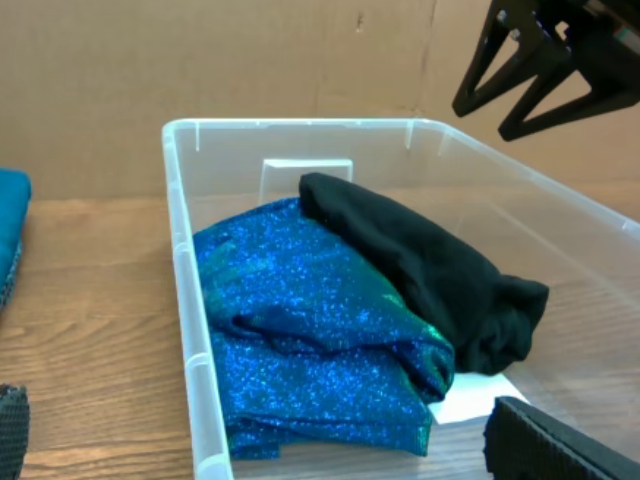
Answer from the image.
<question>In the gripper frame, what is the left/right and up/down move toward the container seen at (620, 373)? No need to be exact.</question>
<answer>Right: 9 inches, down: 5 inches</answer>
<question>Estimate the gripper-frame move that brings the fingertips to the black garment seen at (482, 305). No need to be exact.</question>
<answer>Right: 6 inches, down: 4 inches, forward: 7 inches</answer>
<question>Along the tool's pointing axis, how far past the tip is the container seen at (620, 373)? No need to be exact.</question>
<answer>Around 7 inches</answer>
